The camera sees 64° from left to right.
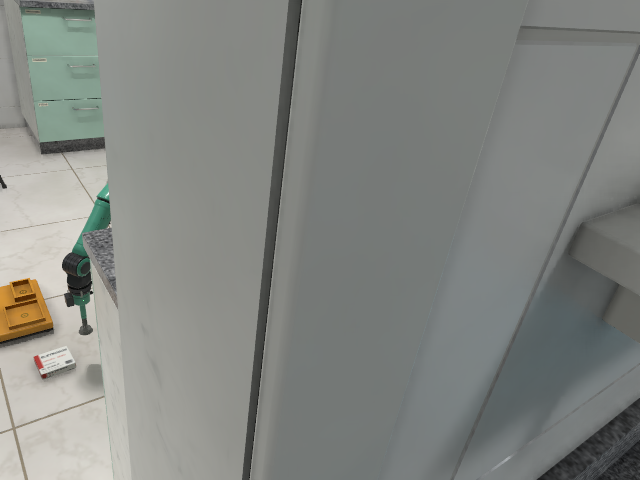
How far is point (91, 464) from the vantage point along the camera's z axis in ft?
4.904

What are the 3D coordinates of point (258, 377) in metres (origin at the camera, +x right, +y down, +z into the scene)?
(-0.020, 0.044, 0.165)

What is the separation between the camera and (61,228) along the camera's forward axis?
2520 millimetres

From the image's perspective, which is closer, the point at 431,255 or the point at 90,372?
the point at 431,255

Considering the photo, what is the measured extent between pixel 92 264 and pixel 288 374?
82.9cm

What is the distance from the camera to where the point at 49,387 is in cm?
170.6

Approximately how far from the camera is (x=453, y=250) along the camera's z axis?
0.196 metres

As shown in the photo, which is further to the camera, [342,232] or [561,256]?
[561,256]

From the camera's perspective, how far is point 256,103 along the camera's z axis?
12.6 cm

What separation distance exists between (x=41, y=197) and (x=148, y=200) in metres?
2.909

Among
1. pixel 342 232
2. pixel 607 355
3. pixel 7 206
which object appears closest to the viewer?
pixel 342 232

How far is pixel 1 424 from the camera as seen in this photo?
1.565 metres

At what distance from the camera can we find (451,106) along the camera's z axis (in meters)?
0.135

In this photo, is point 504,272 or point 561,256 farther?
point 561,256

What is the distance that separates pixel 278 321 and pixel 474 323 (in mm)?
129

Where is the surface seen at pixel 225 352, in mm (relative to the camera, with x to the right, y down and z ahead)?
(-32, 39, 177)

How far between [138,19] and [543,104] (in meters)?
0.146

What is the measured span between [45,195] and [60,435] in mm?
1622

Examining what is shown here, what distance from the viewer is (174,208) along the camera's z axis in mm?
190

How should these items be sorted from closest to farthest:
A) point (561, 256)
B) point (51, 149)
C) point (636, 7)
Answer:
point (636, 7) → point (561, 256) → point (51, 149)

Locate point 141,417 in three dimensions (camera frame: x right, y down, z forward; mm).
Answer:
(-108, 108, 313)

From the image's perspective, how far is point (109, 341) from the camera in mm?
903

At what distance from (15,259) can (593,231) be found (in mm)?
2494
